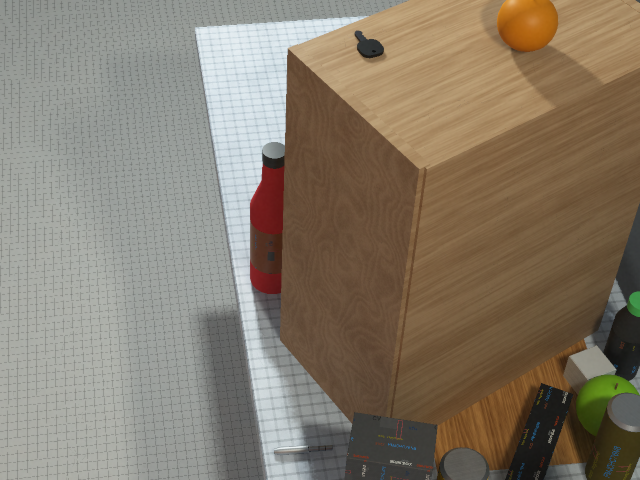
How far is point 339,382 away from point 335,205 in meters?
0.275

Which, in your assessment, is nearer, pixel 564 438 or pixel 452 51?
pixel 452 51

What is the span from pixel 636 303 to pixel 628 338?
49 mm

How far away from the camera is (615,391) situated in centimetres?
144.0

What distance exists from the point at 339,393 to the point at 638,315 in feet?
1.222

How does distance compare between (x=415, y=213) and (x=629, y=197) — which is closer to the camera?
(x=415, y=213)

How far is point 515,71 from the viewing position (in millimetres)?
1218

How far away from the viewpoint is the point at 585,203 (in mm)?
1347

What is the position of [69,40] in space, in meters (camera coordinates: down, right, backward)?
(-0.522, -0.655, -3.175)

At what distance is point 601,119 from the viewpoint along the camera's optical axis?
1250 mm

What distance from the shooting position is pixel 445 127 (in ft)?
3.787

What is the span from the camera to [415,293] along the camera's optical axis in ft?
4.084

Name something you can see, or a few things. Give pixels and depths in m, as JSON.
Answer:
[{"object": "cube", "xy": [587, 367], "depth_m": 1.501}, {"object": "bottle", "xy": [268, 222], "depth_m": 1.522}]

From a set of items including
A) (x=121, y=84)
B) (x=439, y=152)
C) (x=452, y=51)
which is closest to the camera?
(x=439, y=152)

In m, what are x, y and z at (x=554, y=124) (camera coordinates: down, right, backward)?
(-0.114, 0.232, -1.200)

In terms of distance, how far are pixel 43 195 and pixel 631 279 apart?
1.337m

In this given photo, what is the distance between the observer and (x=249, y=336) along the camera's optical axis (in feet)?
5.146

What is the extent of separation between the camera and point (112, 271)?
8.600 ft
